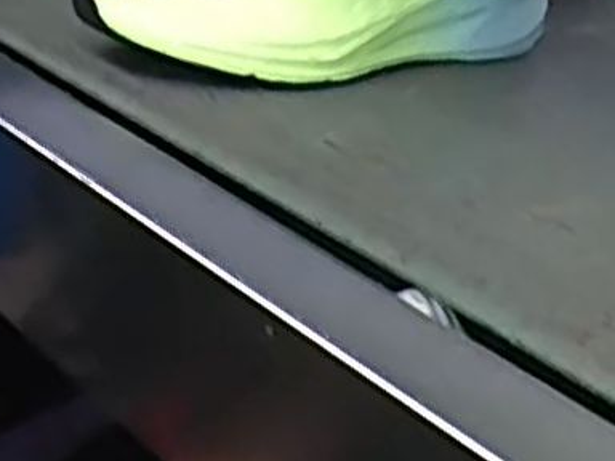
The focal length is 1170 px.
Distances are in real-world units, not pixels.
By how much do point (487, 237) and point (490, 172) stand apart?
7.0 cm

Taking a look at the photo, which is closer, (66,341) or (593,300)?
(593,300)

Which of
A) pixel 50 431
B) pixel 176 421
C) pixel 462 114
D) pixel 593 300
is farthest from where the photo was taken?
pixel 50 431

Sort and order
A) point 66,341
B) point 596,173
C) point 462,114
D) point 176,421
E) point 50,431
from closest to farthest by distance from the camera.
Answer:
point 596,173
point 462,114
point 176,421
point 66,341
point 50,431

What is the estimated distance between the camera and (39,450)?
95.3 cm

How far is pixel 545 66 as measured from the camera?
2.203 feet

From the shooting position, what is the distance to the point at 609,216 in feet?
1.499

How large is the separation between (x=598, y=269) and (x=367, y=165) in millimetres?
130

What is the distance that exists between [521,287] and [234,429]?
0.281 metres

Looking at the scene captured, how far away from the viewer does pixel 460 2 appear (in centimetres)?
64.1

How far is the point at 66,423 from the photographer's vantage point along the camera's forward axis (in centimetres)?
94.6

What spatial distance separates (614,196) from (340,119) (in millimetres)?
136

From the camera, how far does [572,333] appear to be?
0.372m

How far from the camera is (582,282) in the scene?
399 mm

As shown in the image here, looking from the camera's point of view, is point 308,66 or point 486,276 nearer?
point 486,276

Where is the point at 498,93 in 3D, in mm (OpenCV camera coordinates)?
(101, -73, 613)

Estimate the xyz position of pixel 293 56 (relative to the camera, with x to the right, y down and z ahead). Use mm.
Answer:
(-7, -87, 592)

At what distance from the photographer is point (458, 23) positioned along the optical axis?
2.089 ft

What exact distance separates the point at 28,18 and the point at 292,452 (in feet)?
0.949

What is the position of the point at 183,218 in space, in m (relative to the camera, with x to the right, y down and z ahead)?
(-0.043, -0.004, 0.413)

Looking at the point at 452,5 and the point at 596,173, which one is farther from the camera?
the point at 452,5

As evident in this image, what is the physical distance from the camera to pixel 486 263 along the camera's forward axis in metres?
0.415

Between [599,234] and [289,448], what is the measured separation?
268 mm
